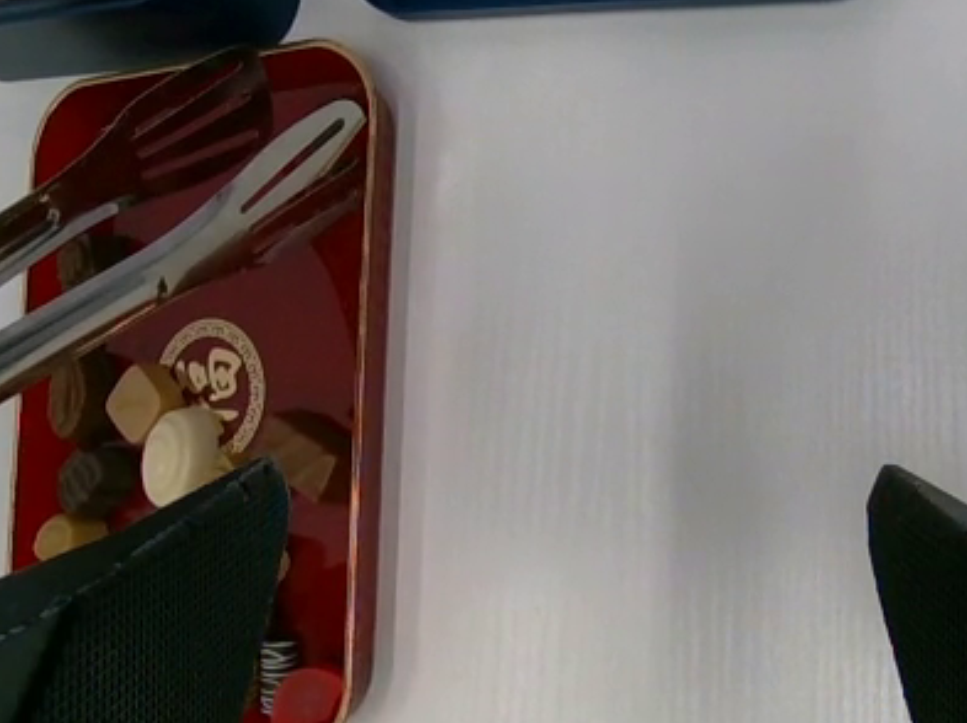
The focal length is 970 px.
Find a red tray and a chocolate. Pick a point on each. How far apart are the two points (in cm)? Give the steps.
Red tray: pixel (301, 318), depth ~ 33.7 cm
Chocolate: pixel (99, 478), depth ~ 35.4 cm
Gap in the image plane ~ 9.9 cm
Depth gap = 35.4 - 33.7 = 1.7 cm
Straight-line distance = sqrt(gap in the image plane**2 + depth gap**2) = sqrt(9.9**2 + 1.7**2) = 10.0 cm
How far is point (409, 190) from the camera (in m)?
0.323
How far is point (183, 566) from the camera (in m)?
0.113
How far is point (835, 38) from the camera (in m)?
0.266
